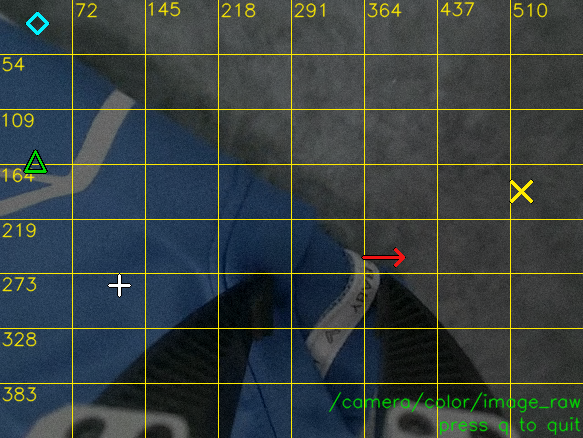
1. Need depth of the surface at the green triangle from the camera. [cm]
Somewhere near 11.3 centimetres.
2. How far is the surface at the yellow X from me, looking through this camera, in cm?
About 12.5 centimetres from the camera.
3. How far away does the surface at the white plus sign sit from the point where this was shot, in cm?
Approximately 12.5 centimetres.
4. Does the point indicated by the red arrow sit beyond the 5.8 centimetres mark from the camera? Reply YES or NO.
YES
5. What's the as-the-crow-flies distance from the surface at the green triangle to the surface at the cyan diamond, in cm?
Approximately 3.8 centimetres.
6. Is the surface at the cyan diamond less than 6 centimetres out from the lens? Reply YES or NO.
NO
